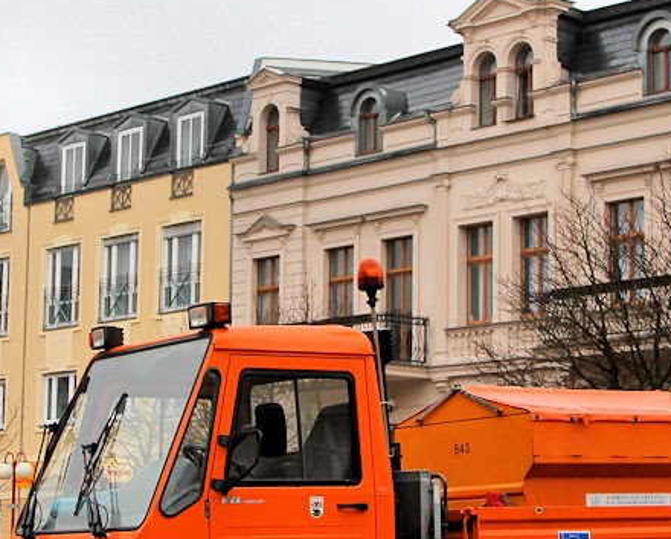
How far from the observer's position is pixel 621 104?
1465 inches

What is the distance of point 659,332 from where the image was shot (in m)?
30.7

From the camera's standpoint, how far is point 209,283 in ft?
152

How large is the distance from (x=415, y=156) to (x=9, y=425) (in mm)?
16112

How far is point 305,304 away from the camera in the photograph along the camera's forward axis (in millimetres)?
41299

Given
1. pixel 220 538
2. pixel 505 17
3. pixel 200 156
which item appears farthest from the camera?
pixel 200 156

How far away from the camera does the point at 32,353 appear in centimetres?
5189

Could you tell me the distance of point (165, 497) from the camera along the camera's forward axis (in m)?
11.6

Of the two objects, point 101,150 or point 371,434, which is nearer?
point 371,434

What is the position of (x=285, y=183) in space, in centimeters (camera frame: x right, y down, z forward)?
(-111, -192, 4472)

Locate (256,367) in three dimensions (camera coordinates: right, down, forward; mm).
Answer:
(-468, 584, 12002)

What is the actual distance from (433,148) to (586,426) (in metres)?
28.3

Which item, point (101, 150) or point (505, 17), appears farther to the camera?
point (101, 150)

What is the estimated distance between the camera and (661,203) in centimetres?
3467

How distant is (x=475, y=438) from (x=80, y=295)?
37.9 metres

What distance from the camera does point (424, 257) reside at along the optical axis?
4118 cm

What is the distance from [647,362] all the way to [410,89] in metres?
13.3

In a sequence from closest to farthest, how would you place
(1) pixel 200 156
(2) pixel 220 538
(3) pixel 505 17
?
1. (2) pixel 220 538
2. (3) pixel 505 17
3. (1) pixel 200 156

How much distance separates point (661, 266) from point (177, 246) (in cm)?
1724

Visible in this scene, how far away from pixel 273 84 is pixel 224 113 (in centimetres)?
293

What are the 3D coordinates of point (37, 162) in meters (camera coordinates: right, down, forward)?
(-8.02, -2.89, 54.07)

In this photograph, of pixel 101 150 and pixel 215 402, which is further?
pixel 101 150

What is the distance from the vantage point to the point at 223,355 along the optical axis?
469 inches
